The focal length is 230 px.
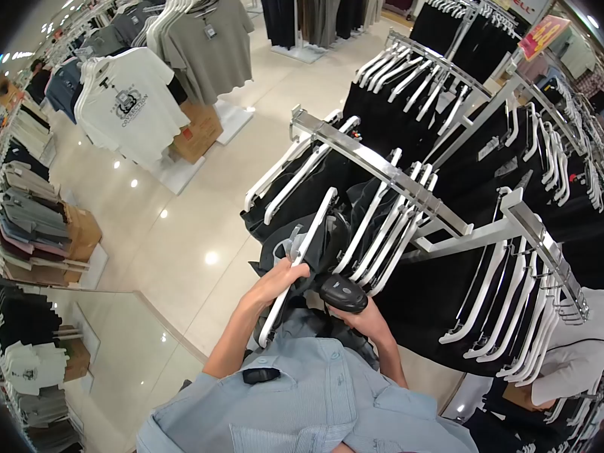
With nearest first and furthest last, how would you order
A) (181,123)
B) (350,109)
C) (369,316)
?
(369,316) < (350,109) < (181,123)

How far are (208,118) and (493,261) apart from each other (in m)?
1.89

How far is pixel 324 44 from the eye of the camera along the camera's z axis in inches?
71.01

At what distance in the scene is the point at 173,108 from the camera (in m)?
1.08

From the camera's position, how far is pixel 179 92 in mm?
1173

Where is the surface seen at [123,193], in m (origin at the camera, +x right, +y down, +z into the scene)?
(-2.223, -0.419, 2.240)

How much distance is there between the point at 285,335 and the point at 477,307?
0.41m

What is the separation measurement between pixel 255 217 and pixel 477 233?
1.640ft

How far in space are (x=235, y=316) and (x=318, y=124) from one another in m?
0.38

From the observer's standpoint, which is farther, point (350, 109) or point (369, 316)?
point (350, 109)

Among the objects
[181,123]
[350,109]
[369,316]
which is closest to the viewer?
[369,316]

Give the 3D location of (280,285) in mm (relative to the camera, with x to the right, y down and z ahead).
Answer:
(-37, 100, 384)

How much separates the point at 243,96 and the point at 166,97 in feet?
3.72

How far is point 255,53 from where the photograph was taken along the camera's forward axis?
213.6 cm

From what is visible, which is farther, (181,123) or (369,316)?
(181,123)

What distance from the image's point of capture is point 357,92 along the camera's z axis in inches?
25.63

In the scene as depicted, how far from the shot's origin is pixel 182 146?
1.55 meters

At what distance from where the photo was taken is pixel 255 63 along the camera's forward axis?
6.985ft

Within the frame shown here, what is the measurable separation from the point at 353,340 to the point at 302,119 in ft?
1.67

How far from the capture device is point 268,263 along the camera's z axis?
0.56 m

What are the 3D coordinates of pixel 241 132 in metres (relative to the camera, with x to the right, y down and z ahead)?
(-0.540, -0.832, 1.904)

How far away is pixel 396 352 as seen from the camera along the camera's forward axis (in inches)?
15.06
